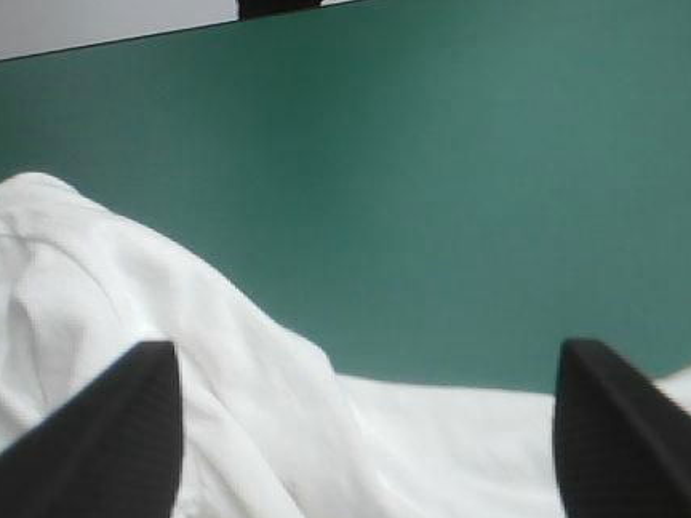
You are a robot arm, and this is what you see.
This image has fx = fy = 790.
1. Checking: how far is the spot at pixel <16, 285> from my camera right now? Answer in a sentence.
The distance between the lens and the spot at pixel <16, 285> is 39.1 cm.
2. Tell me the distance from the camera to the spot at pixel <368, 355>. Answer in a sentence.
From the lens, the spot at pixel <368, 355> is about 40.9 cm away.
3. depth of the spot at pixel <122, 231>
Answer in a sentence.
The spot at pixel <122, 231> lies at roughly 40.9 cm from the camera.
